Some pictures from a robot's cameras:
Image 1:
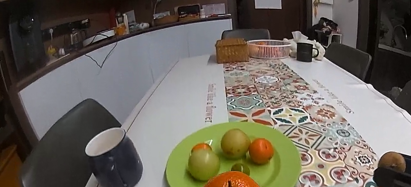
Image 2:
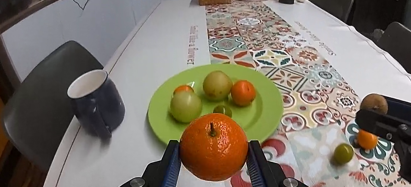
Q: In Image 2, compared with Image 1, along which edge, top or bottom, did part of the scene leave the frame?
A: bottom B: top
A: B
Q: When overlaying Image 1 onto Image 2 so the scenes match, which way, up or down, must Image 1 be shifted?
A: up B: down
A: A
